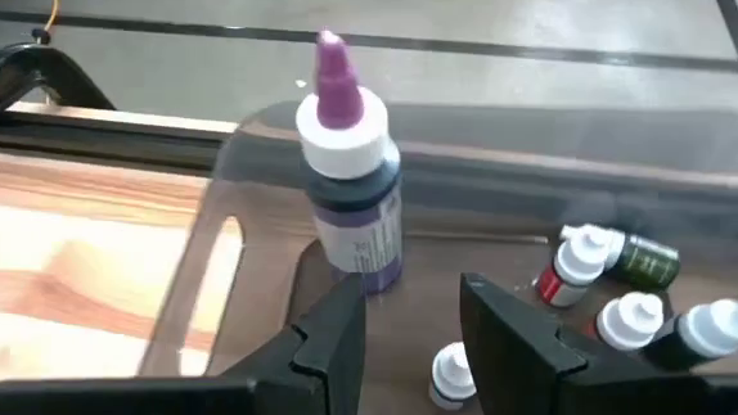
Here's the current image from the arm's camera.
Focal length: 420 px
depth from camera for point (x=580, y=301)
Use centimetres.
18.6
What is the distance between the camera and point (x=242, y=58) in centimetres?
164.8
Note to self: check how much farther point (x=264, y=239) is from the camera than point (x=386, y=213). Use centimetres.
6.8
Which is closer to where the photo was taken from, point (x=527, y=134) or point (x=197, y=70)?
point (x=527, y=134)
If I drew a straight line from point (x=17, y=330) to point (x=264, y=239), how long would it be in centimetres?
12.5
